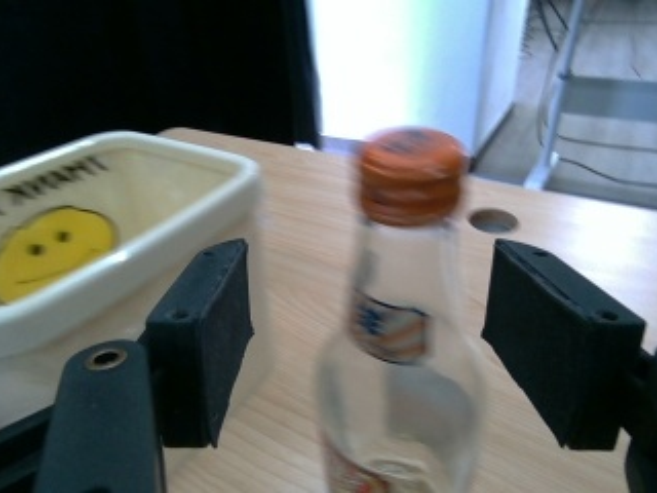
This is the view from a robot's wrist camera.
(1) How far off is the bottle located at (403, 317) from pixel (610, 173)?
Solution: 1.939m
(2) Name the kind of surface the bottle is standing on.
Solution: A light wood-look tabletop
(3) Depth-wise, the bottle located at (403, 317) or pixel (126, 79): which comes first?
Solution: the bottle located at (403, 317)
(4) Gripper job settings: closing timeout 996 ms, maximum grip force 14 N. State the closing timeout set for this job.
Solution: 996 ms
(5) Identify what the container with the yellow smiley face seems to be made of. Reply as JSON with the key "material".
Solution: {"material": "plastic"}
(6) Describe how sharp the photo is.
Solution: Somewhat blurry
